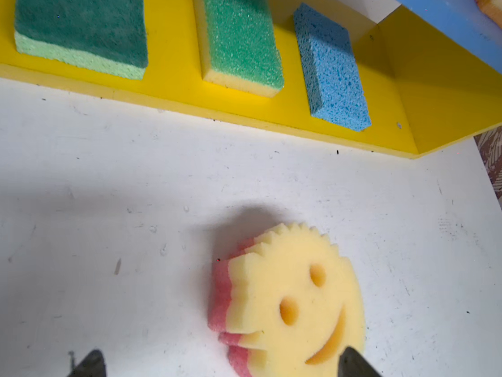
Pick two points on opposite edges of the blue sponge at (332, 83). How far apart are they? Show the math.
Actual span ≈ 12.4 cm
Edges: (314, 9), (343, 126)
Span in the image = √((343 − 314)² + (126 − 9)²) = 121 px
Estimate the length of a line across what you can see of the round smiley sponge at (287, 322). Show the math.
Actual span ≈ 10.5 cm
Edges: (228, 356), (357, 283)
Span in the image = √((357 − 228)² + (356 − 283)²) = 148 px
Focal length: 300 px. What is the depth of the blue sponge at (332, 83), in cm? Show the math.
Depth = focal length × actual span ÷ span in the image = 300 × 12.4 ÷ 121 = 30.7 cm
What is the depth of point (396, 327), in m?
0.289
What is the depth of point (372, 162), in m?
0.354
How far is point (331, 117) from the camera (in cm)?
30.0
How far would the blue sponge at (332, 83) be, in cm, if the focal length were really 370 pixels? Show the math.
Depth = focal length × actual span ÷ span in the image = 370 × 12.4 ÷ 121 = 37.9 cm
